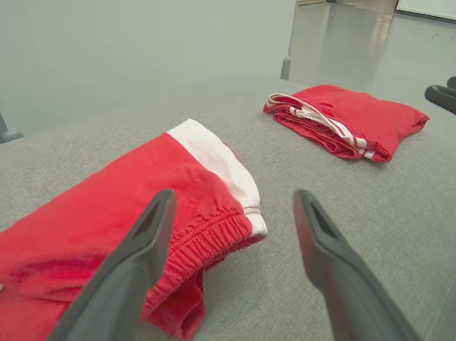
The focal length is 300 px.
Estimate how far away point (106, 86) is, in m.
0.742
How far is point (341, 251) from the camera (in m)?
0.078
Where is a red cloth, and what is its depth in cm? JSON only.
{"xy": [358, 124], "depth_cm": 38.4}
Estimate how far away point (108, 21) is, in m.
0.669
